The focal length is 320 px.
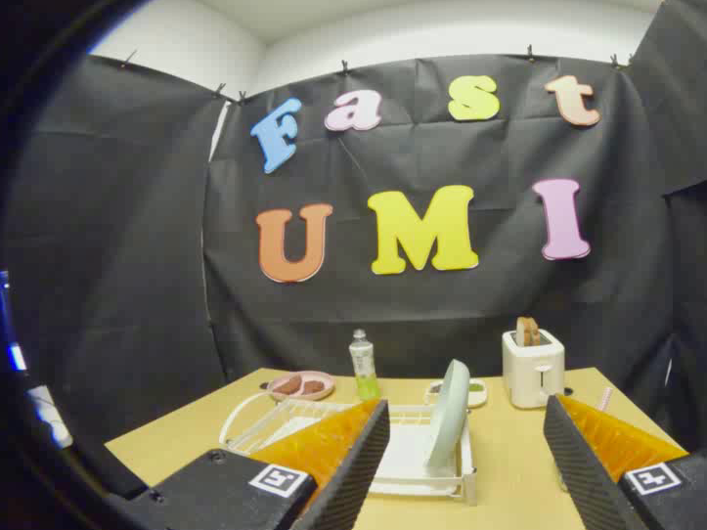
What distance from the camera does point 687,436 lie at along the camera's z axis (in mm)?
406

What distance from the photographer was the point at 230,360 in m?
1.24

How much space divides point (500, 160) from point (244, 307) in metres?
1.14

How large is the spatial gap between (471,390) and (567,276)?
0.54 m

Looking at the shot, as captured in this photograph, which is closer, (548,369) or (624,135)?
(548,369)

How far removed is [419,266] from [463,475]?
787 millimetres

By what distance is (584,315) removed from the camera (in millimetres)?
818

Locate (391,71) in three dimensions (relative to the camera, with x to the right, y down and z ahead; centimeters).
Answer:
(6.5, -93.9, 110.5)

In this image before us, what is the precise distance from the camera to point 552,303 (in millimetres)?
862

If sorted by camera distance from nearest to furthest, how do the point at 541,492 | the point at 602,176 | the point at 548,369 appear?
1. the point at 541,492
2. the point at 548,369
3. the point at 602,176

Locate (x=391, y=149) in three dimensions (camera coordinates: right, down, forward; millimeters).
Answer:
(109, -481, 1077)

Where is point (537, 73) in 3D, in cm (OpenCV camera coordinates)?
(64.5, -94.3, 90.7)

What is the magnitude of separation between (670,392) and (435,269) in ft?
3.43

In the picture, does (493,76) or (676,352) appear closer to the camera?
(676,352)

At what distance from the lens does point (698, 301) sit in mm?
504

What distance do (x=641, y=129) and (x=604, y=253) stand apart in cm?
64.6

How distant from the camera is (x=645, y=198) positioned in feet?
2.39

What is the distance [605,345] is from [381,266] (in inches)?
33.29

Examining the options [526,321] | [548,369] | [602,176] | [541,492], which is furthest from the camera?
[602,176]

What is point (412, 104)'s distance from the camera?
1063mm

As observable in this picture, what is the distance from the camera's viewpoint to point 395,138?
107.6 cm

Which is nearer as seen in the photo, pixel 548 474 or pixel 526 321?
pixel 548 474

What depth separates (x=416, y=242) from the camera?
3.376ft
